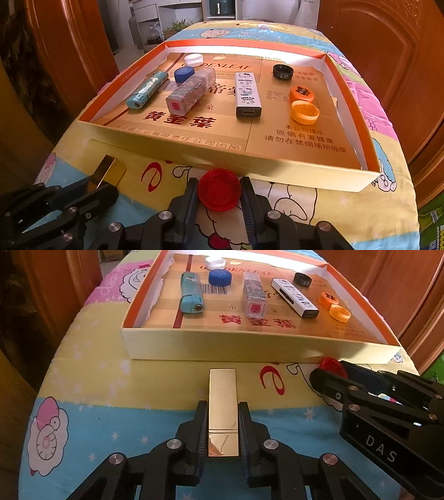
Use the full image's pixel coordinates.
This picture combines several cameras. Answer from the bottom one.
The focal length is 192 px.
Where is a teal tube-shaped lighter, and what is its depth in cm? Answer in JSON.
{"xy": [191, 293], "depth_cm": 18.3}
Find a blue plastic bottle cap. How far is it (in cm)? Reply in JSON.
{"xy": [220, 277], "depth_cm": 22.4}
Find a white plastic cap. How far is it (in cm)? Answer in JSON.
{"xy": [215, 263], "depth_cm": 25.6}
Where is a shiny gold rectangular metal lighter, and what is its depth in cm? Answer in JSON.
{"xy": [223, 397], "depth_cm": 11.8}
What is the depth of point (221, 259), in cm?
26.5
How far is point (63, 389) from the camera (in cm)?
11.4
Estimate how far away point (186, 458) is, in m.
0.073
